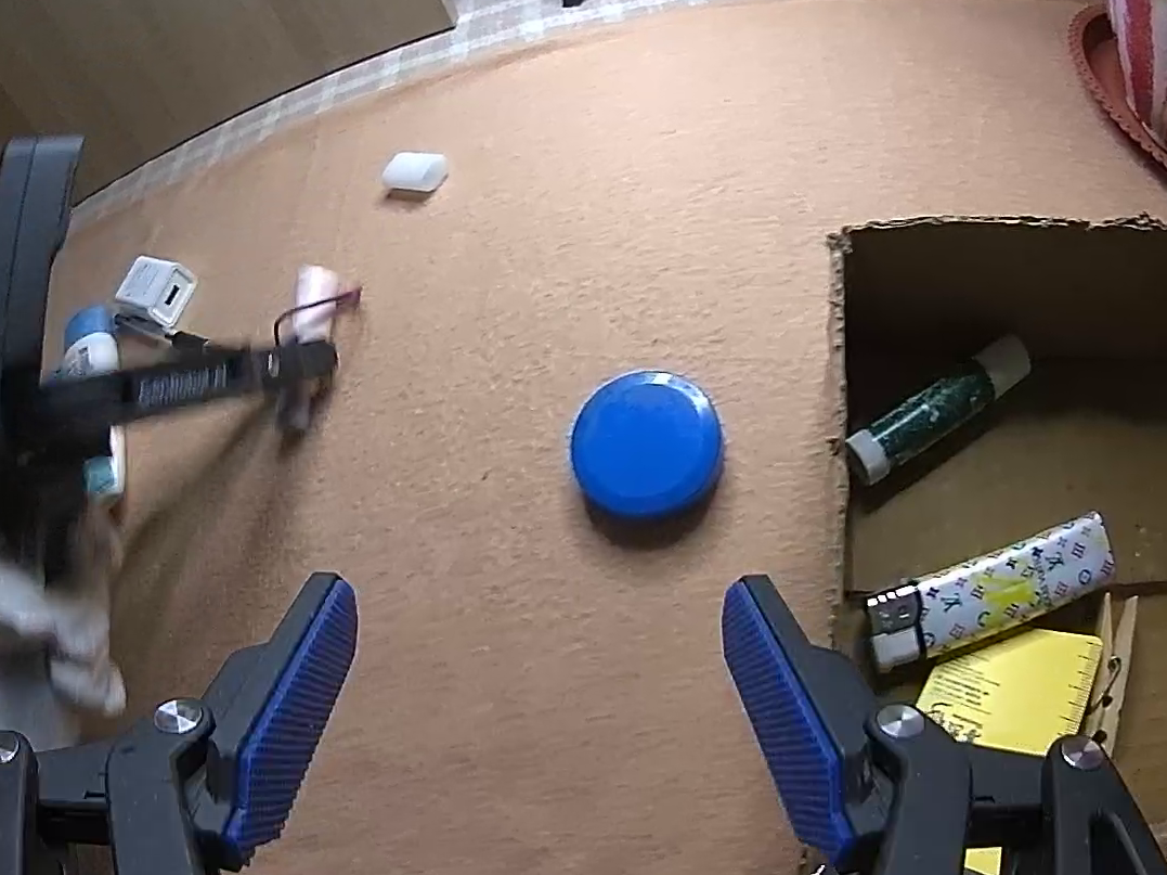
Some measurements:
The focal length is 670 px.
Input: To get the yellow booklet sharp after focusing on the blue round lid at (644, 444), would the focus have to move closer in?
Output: yes
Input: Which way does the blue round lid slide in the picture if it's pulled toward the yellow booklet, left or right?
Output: right
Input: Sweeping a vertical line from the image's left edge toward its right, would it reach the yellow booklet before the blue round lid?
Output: no
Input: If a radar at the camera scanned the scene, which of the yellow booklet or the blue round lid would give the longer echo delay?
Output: the blue round lid
